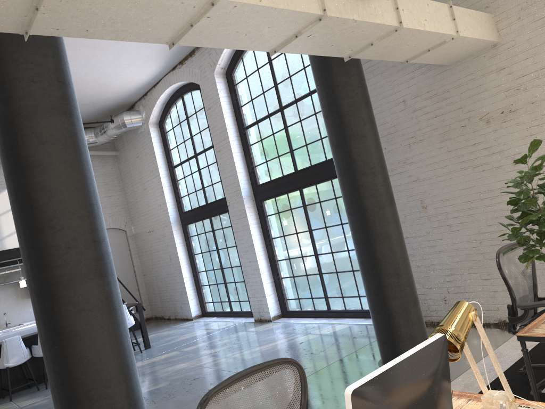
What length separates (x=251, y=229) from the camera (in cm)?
874

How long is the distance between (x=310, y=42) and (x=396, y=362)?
2866 mm

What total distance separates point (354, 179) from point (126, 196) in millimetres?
9337

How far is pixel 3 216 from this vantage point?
8.61 meters

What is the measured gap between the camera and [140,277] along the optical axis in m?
12.8

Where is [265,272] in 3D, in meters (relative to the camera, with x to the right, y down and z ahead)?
(-0.13, 1.13, 8.76)

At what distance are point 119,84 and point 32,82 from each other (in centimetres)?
771

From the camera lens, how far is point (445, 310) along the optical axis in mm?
5872

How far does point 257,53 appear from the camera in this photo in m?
8.28

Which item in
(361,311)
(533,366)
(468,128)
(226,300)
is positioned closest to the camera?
(533,366)

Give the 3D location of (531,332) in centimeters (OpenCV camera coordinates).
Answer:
(150, 69, 272)

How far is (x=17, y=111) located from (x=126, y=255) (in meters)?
10.3

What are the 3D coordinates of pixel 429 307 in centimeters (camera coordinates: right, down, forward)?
(201, 122, 604)

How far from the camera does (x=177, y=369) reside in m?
6.83

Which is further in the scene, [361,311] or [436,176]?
[361,311]

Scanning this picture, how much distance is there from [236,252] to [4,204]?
4422 millimetres

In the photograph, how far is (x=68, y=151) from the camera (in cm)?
296

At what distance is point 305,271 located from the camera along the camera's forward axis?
821 cm

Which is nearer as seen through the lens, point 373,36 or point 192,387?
point 373,36

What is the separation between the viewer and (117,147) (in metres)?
12.8

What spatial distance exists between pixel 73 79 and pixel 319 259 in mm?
5983

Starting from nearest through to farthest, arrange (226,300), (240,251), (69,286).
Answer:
1. (69,286)
2. (240,251)
3. (226,300)

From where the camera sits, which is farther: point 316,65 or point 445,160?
point 445,160
